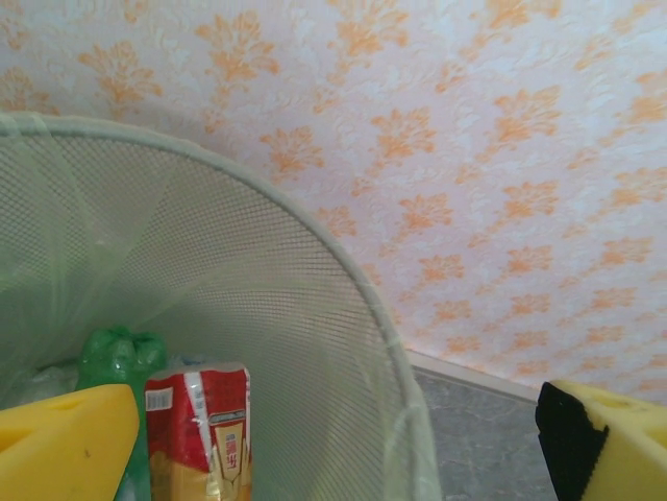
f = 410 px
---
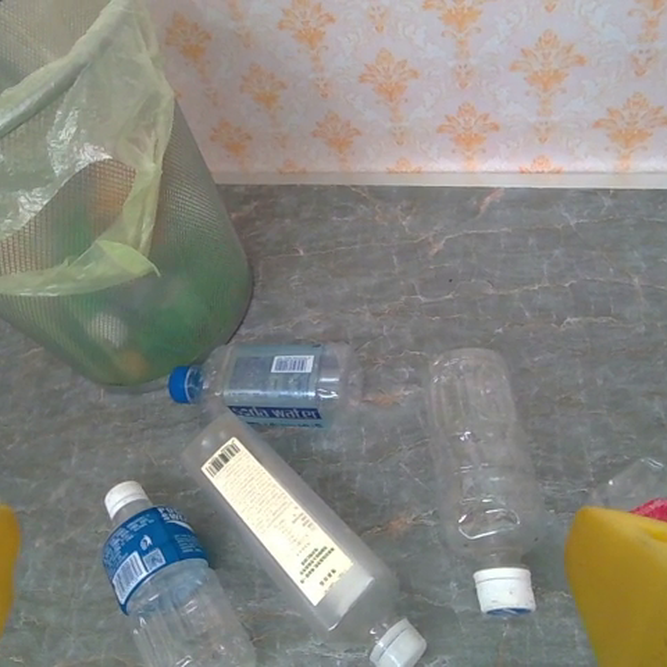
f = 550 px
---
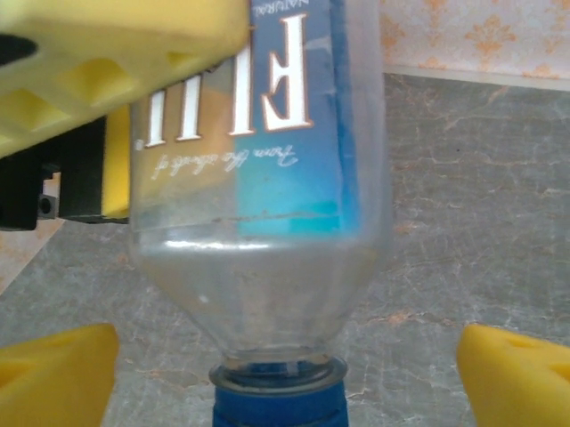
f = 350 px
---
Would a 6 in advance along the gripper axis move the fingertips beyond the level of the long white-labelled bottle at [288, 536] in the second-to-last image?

nope

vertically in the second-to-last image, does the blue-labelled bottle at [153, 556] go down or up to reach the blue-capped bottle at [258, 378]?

up

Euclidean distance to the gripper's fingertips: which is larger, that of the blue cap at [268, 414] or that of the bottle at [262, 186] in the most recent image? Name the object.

the bottle

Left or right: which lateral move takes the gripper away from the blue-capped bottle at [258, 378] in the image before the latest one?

right

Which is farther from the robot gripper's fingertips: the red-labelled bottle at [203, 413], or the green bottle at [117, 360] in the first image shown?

the green bottle

